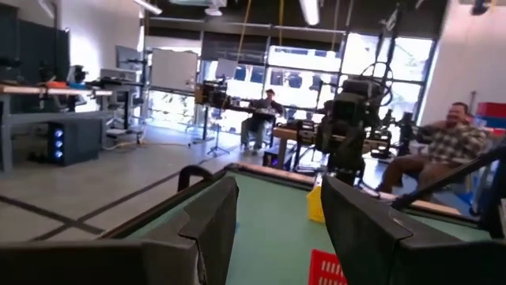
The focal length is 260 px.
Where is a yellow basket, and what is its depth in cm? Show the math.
Position in the image: (315, 210)
Opposite edges: (313, 190), (316, 221)
Span in pixels = √((316 − 313)² + (221 − 190)²) = 31 px
Actual span ≈ 7.5 cm
Depth = focal length × actual span ÷ span in pixels = 260 × 7.5 ÷ 31 = 62.9 cm
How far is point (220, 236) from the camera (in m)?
0.077
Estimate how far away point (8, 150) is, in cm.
238.5
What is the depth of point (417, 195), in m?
0.700
